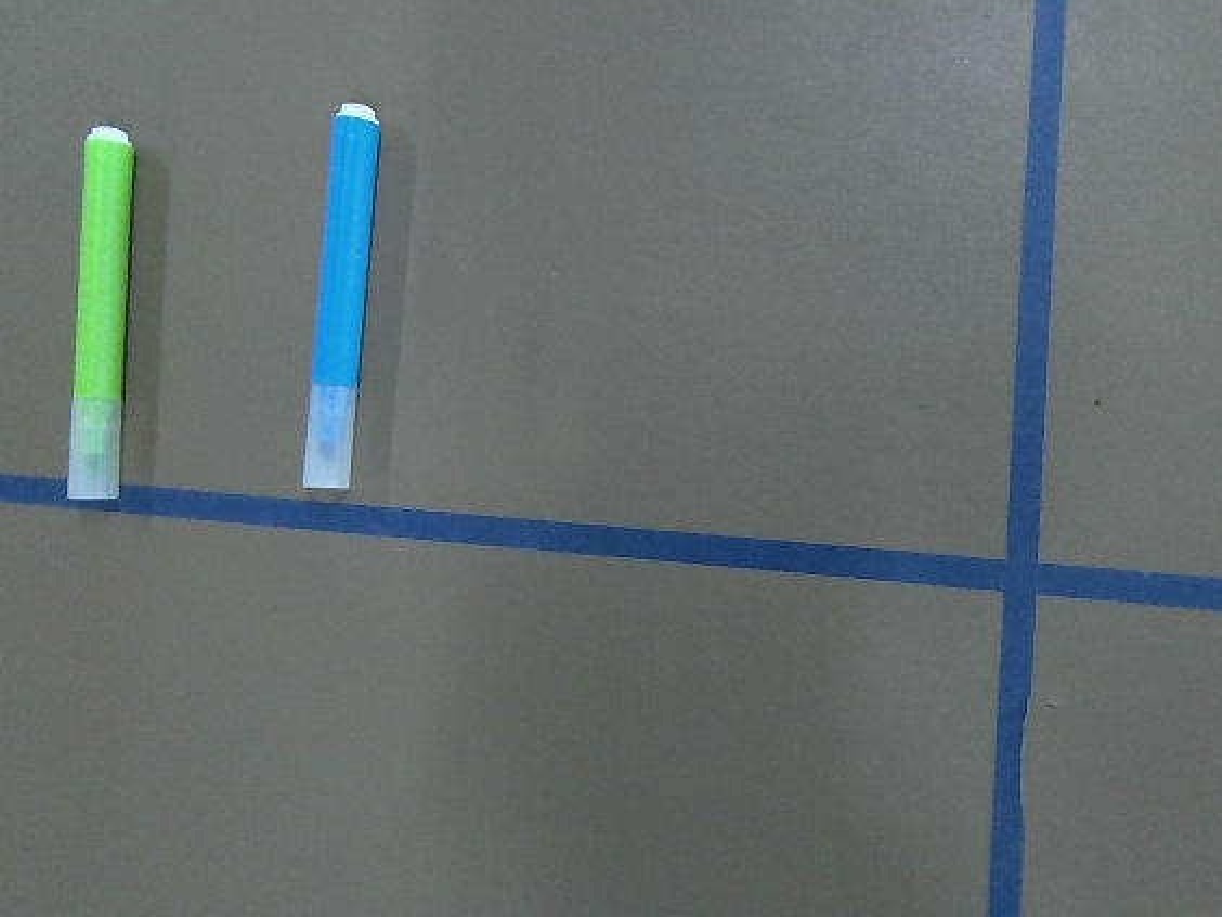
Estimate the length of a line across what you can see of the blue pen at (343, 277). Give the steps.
True size ≈ 13.2 cm
Opposite edges: (326, 486), (358, 106)
Size in pixels = √((358 − 326)² + (486 − 106)²) = 381 px
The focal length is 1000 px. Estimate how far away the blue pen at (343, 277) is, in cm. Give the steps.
Distance = focal length × true size ÷ size in pixels = 1000 × 13.2 ÷ 381 = 34.6 cm
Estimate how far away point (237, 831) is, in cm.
33.8
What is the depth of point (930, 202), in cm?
33.3
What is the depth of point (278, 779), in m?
0.34
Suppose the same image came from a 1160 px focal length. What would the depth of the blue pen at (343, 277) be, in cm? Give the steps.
Distance = focal length × true size ÷ size in pixels = 1160 × 13.2 ÷ 381 = 40.2 cm
